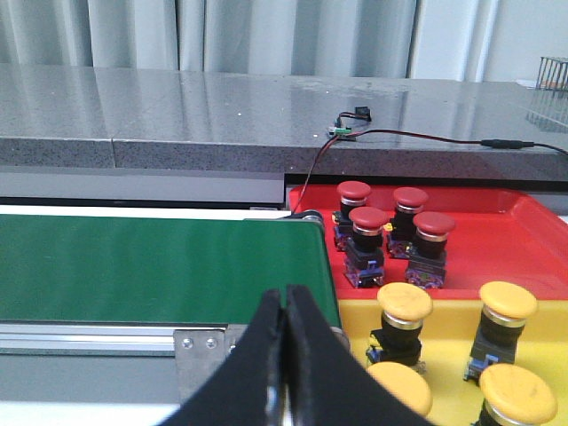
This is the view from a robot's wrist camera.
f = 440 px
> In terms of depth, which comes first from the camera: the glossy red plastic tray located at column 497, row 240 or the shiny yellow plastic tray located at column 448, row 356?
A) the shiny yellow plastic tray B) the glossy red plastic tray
A
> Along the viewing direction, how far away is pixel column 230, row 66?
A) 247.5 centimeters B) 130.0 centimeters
B
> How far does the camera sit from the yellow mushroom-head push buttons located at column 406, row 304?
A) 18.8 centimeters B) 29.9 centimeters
B
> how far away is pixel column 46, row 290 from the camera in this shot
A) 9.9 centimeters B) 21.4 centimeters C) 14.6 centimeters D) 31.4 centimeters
D
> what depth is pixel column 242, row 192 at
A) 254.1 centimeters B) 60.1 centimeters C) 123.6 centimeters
B
